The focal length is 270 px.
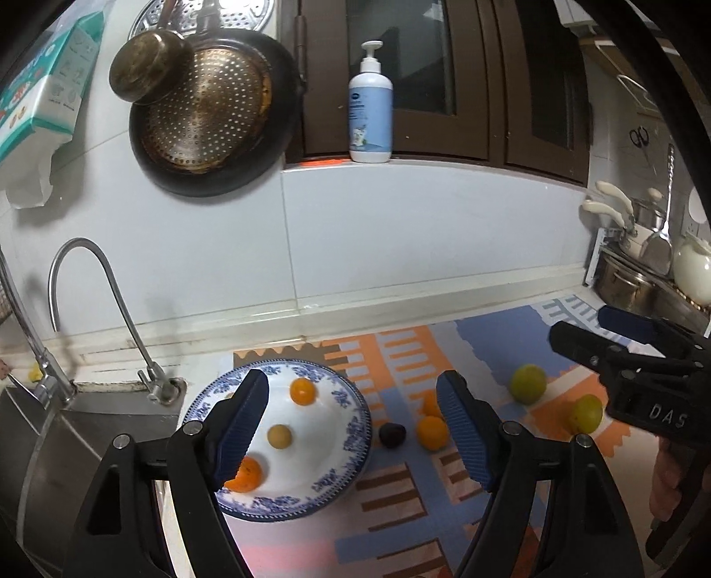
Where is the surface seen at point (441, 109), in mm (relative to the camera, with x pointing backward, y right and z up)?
(-364, 153, 328)

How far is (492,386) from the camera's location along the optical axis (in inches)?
12.14

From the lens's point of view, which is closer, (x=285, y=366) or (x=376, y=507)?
(x=376, y=507)

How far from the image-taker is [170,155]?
0.224m

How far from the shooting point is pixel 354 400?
0.294 metres

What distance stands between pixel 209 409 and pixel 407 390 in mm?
245

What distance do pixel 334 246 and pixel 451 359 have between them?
0.745 ft

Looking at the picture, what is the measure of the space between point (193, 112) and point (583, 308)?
0.752 m

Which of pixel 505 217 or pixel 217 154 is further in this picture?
pixel 505 217

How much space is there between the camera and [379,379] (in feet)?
1.105

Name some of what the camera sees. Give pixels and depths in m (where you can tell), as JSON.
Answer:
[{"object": "dark plum", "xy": [392, 435], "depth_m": 0.245}, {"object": "steel sink", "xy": [49, 427]}, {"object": "blue-and-white plate", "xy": [352, 429], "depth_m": 0.262}, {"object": "soap bottle", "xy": [370, 107], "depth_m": 0.289}, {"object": "pan", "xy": [209, 116], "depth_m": 0.212}, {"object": "patterned mat", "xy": [400, 503], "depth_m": 0.195}]

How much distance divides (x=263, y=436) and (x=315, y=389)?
0.269 feet

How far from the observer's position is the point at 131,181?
0.249 metres

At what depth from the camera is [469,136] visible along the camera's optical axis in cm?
38.8

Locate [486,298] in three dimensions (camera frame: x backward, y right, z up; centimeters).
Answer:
(-46.6, 25.0, 0.7)

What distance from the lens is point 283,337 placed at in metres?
0.407

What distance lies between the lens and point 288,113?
0.248m

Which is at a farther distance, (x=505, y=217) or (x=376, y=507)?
(x=505, y=217)
